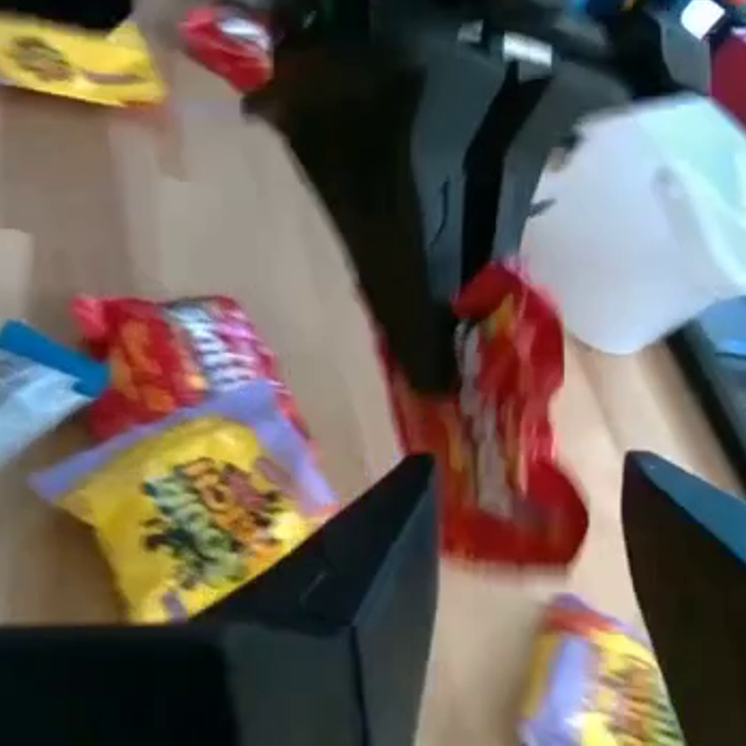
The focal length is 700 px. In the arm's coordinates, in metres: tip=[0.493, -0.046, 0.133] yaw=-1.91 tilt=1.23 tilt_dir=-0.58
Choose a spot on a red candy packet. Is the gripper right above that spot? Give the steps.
Red candy packet: pixel (516, 518)
Spot straight below the gripper: (240, 728)
Error right in the image ~ 0.021 m
Error up in the image ~ 0.019 m
Image right, in the arm's axes = (cos(yaw), sin(yaw)) = (cos(-1.91), sin(-1.91)) = (-0.333, -0.943)
Image up, in the arm's axes = (-sin(yaw), cos(yaw)) = (0.943, -0.333)
Move = error right * image right + error up * image up = 0.021 * (-0.333, -0.943) + 0.019 * (0.943, -0.333) = (0.011, -0.026) m
Target = tip + move = (0.493, -0.046) + (0.011, -0.026) = (0.504, -0.072) m
Length of the move = sqrt(0.011**2 + (-0.026)**2) = 0.028 m
Lined up (within 0.02 m)? 0.028 >= 0.02, so no
